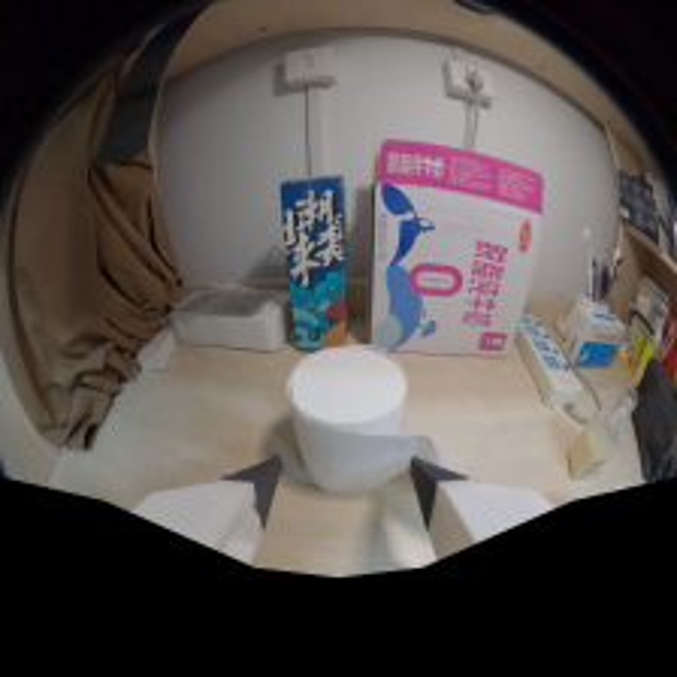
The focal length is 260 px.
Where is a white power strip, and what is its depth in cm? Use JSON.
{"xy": [548, 364], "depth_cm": 28.9}
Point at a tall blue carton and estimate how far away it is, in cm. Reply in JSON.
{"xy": [315, 261], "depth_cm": 30.3}
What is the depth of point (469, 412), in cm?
27.6
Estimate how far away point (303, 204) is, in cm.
26.5
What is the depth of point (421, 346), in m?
0.365
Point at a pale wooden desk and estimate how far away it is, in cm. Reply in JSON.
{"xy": [182, 430], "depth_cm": 25.9}
